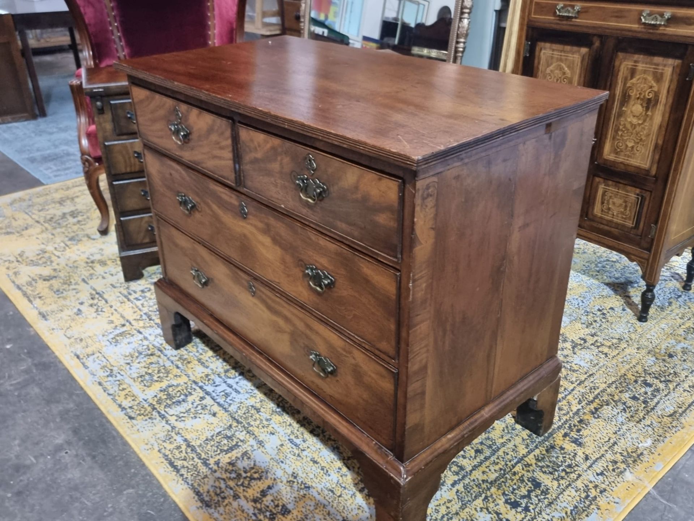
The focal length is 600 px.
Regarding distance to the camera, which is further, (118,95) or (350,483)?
(118,95)

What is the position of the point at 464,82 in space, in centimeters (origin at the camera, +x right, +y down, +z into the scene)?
(26, -40, 134)

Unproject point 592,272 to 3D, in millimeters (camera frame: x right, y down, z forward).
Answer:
(974, 48, 2363)

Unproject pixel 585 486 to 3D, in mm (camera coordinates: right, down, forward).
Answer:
(573, 543, 1432)

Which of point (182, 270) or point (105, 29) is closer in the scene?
point (182, 270)

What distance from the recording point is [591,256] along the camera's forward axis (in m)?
2.49

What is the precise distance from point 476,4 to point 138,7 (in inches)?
59.0

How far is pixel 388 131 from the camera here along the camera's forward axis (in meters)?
1.01

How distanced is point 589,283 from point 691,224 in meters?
0.40

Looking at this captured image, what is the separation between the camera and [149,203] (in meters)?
2.29

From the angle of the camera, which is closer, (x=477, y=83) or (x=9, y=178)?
(x=477, y=83)

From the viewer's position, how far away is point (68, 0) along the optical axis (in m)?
2.30

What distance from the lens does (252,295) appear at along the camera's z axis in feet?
4.82

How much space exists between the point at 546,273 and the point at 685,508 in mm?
640

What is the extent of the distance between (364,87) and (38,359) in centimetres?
137

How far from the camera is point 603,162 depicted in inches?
81.9

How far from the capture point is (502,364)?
1338mm

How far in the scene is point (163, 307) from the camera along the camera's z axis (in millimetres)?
1893

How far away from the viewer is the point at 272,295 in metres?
1.39

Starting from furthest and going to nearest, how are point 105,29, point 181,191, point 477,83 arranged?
point 105,29
point 181,191
point 477,83

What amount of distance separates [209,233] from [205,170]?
0.60 ft

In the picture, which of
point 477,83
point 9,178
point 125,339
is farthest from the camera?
point 9,178

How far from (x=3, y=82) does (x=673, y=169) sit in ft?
13.9
